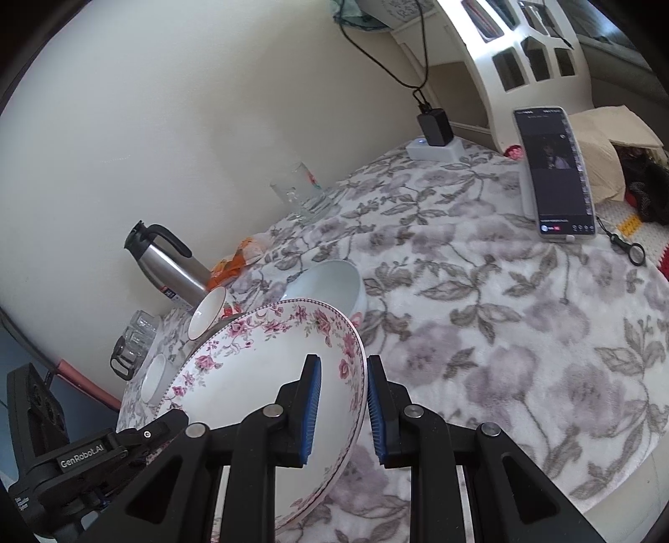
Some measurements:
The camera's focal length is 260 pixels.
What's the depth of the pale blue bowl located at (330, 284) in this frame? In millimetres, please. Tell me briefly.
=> Roughly 310 millimetres.
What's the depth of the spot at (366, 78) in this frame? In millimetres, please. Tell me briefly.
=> Roughly 453 millimetres.
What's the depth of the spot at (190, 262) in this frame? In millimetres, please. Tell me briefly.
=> Roughly 567 millimetres.
